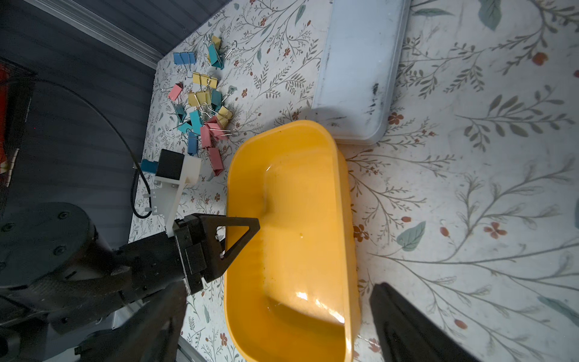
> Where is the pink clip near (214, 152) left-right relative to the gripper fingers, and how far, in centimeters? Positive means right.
-14.1
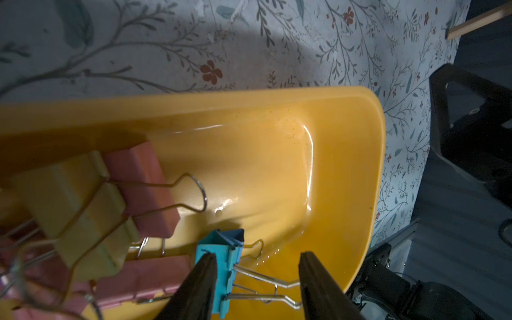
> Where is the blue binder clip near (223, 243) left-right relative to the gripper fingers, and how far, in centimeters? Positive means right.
-2.3
